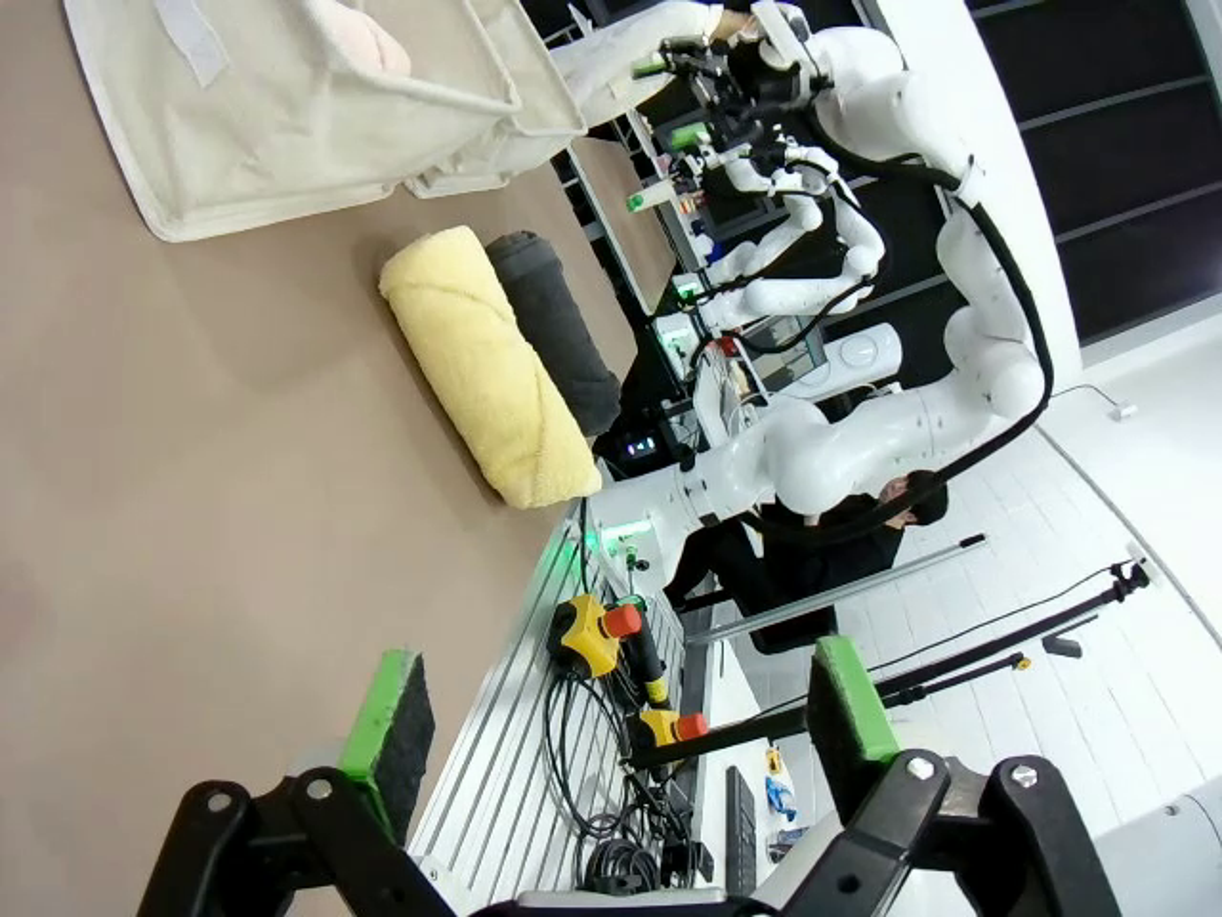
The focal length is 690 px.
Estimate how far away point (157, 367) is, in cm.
26.6
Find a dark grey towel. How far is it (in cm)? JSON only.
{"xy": [556, 327], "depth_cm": 62.6}
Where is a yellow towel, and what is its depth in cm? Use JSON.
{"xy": [487, 363], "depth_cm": 47.2}
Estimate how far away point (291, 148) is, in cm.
27.8
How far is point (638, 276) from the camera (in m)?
2.121
